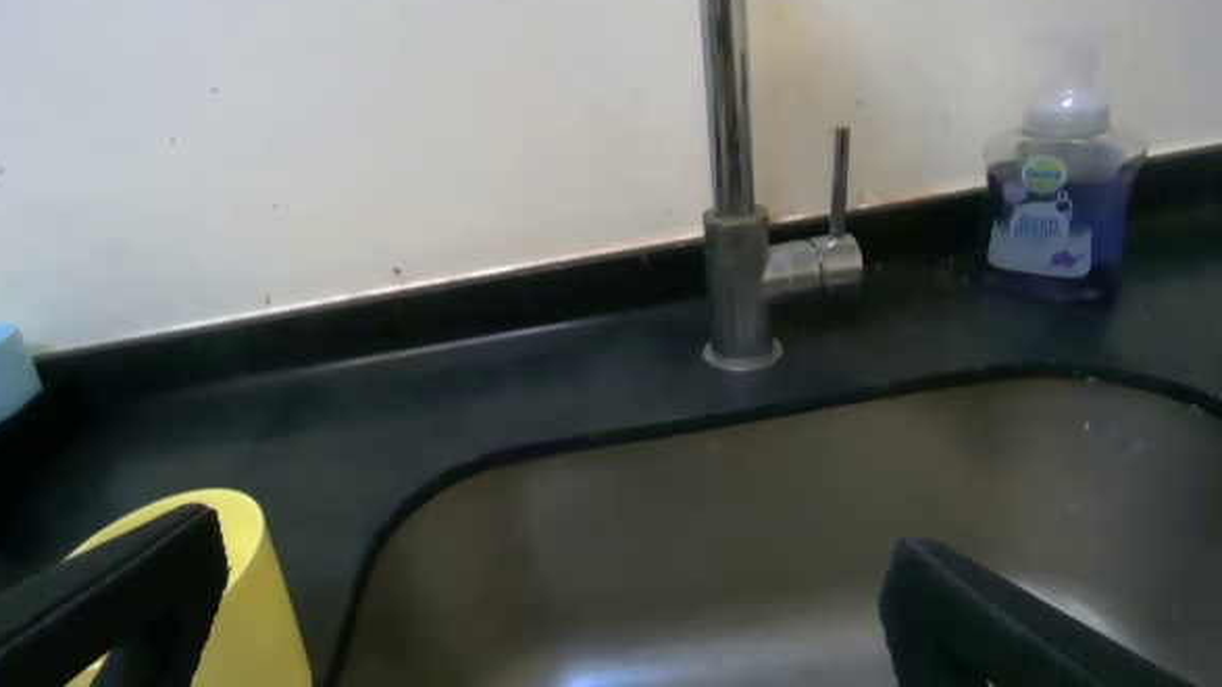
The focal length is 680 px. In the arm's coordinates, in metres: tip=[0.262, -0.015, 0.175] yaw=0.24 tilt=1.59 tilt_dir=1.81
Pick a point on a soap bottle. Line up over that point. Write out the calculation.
Soap bottle: pixel (1062, 163)
Where the gripper would land: below the image
Gap right in the image ~ 0.278 m
Gap up in the image ~ 0.321 m
Image right, in the arm's axes = (cos(yaw), sin(yaw)) = (cos(0.24), sin(0.24)) = (0.971, 0.238)
Image up, in the arm's axes = (-sin(yaw), cos(yaw)) = (-0.238, 0.971)
Move = gap right * image right + gap up * image up = 0.278 * (0.971, 0.238) + 0.321 * (-0.238, 0.971) = (0.194, 0.378) m
Target = tip + move = (0.262, -0.015) + (0.194, 0.378) = (0.456, 0.363) m
Distance to move = sqrt(0.194**2 + 0.378**2) = 0.425 m
Lined up before moving (within 0.02 m)? 0.425 >= 0.02, so no
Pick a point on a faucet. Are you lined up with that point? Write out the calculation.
Faucet: pixel (760, 273)
Where the gripper would land: below the image
Gap right in the image ~ 0.095 m
Gap up in the image ~ 0.287 m
Image right, in the arm's axes = (cos(yaw), sin(yaw)) = (cos(0.24), sin(0.24)) = (0.971, 0.238)
Image up, in the arm's axes = (-sin(yaw), cos(yaw)) = (-0.238, 0.971)
Move = gap right * image right + gap up * image up = 0.095 * (0.971, 0.238) + 0.287 * (-0.238, 0.971) = (0.024, 0.301) m
Target = tip + move = (0.262, -0.015) + (0.024, 0.301) = (0.286, 0.286) m
Distance to move = sqrt(0.024**2 + 0.301**2) = 0.302 m
Lined up (within 0.02 m)? 0.302 >= 0.02, so no
